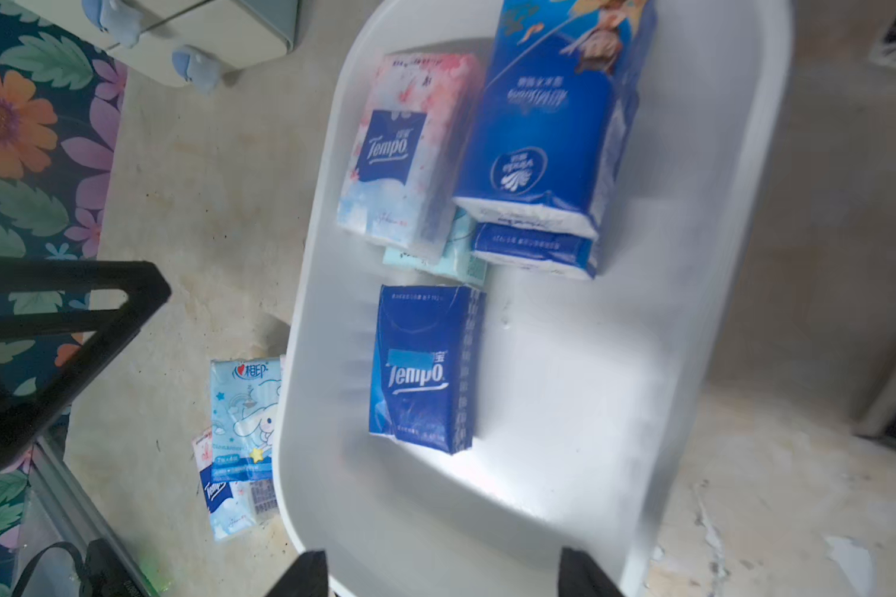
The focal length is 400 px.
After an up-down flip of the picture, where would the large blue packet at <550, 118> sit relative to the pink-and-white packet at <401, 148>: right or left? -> Right.
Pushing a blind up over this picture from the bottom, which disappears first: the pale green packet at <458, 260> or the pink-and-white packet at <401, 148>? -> The pale green packet.
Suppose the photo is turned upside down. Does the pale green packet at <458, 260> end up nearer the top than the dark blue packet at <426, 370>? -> No.
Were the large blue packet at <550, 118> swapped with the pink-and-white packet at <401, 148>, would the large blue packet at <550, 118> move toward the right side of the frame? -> No.
